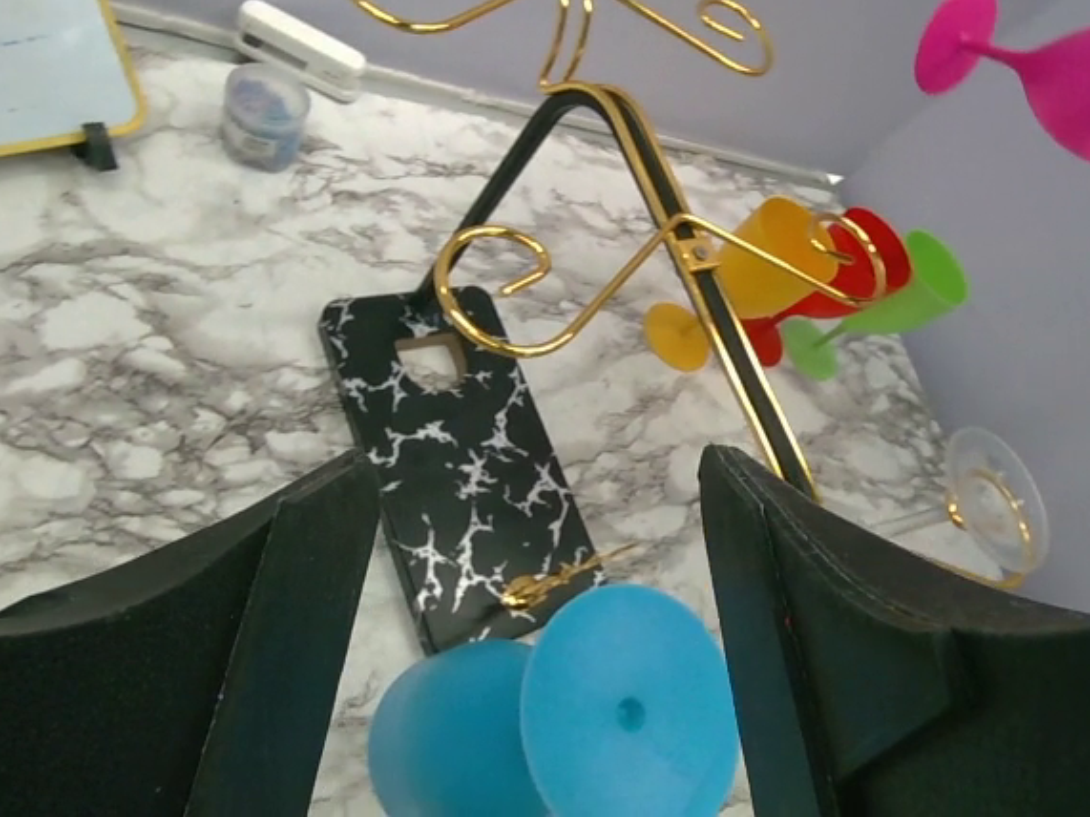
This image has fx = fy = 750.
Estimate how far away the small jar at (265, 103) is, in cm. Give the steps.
Real span ≈ 7.5 cm
Endpoints: (253, 165), (273, 68)
Span in the image = √((273 − 253)² + (165 − 68)²) = 99 px
Distance = focal length × real span / span in the image = 750 × 7.5 / 99 = 56.8 cm
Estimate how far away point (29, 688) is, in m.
0.053
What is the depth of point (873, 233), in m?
0.673
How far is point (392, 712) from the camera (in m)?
0.312
